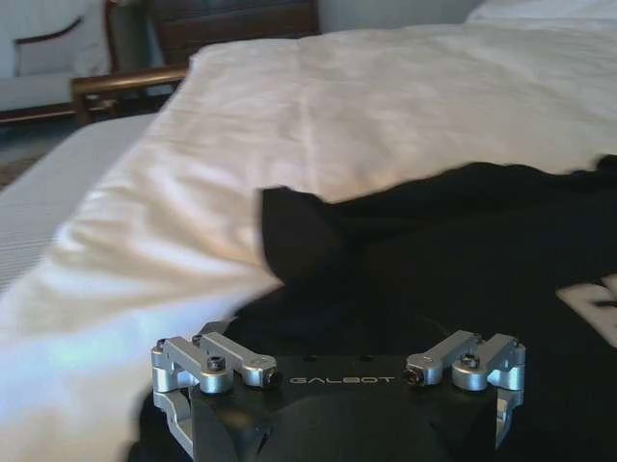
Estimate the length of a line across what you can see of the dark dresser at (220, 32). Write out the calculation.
True size ≈ 110.9 cm
Opposite edges: (156, 32), (318, 32)
Size in pixels = 318 - 156 = 162 px
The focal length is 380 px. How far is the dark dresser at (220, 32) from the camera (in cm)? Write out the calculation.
Depth = focal length · true size / size in pixels = 380 · 110.9 / 162 = 260.1 cm
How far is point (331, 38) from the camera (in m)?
1.191
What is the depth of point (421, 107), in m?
0.562
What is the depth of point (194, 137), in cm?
57.2
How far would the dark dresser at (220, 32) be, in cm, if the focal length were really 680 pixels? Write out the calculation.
Depth = focal length · true size / size in pixels = 680 · 110.9 / 162 = 465.5 cm
